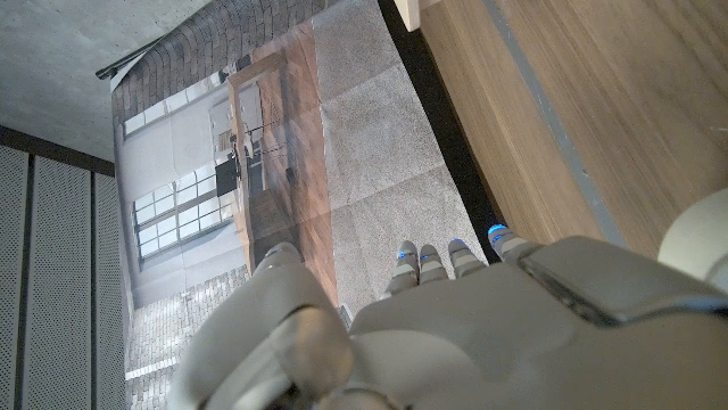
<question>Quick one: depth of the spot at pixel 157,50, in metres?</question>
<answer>0.735 m</answer>
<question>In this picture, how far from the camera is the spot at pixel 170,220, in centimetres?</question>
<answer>59.3 cm</answer>
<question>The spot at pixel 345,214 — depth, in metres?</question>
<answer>0.483 m</answer>
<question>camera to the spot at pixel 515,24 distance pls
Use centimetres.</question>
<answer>24.6 cm</answer>
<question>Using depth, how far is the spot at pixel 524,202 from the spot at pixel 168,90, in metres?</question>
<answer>0.880 m</answer>
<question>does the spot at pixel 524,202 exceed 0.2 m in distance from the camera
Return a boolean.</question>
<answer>True</answer>
